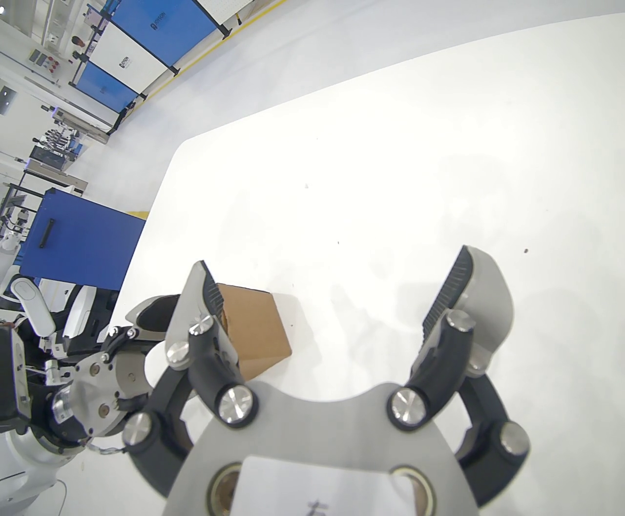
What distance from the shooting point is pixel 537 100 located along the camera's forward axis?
0.205 m

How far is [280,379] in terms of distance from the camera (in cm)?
25.9

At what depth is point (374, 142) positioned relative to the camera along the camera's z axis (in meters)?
0.292

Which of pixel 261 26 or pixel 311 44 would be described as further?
pixel 261 26

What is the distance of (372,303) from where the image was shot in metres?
0.233

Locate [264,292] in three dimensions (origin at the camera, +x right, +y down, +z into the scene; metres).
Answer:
(-0.067, 0.056, 0.293)

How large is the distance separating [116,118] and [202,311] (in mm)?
6488

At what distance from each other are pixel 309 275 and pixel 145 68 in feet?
17.224

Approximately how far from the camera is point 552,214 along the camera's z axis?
0.588ft

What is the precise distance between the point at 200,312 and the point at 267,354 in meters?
0.169

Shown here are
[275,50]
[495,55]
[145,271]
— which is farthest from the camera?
[275,50]

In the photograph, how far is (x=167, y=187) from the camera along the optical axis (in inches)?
24.12

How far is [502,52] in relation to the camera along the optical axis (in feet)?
0.763

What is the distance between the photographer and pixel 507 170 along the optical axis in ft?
0.673

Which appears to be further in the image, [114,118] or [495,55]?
[114,118]

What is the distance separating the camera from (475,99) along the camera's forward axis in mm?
236

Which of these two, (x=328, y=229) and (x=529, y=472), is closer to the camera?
(x=529, y=472)

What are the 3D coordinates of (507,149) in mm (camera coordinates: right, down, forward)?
(171, -90, 209)

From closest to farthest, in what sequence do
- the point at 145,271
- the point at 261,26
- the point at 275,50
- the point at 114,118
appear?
the point at 145,271 → the point at 275,50 → the point at 261,26 → the point at 114,118

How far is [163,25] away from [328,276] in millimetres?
4663

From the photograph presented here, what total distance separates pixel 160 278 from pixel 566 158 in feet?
2.029

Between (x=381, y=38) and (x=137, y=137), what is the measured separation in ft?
12.884

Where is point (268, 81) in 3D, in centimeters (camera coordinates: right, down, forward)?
(-42.1, -139.8, 192.4)
